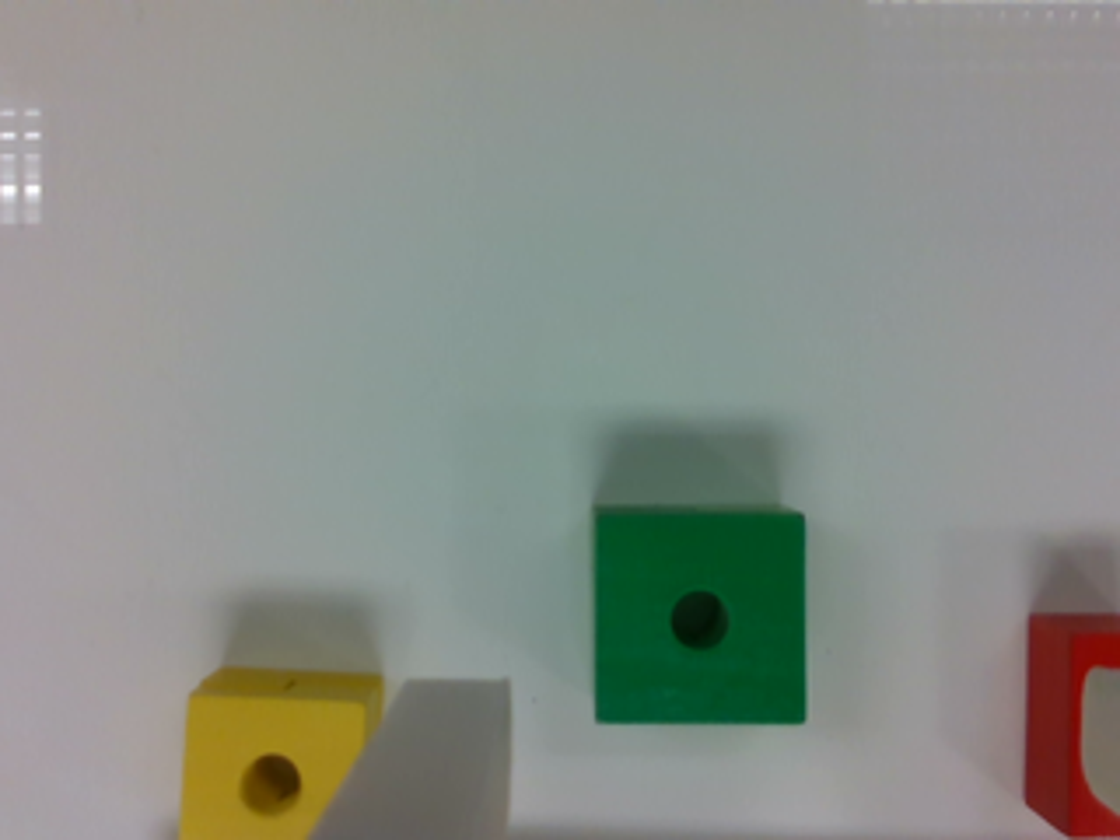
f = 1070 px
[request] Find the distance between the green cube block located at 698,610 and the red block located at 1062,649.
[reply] It's about 104 millimetres.
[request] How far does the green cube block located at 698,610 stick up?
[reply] It stands 28 millimetres high.
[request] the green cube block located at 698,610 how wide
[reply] That'd be about 58 millimetres.
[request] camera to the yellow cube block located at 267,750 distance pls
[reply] I'd estimate 302 millimetres.
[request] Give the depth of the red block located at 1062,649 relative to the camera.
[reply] Roughly 312 millimetres from the viewpoint.
